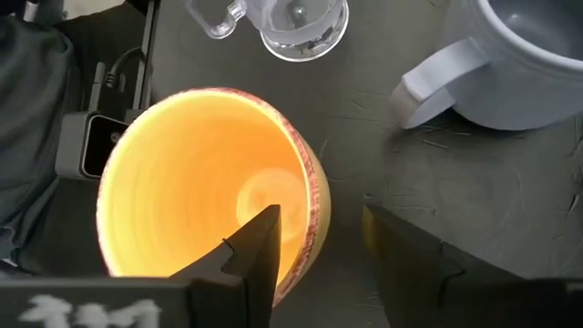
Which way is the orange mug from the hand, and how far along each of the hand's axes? 2.5 inches to the left; 0.3 inches up; 1.3 inches forward
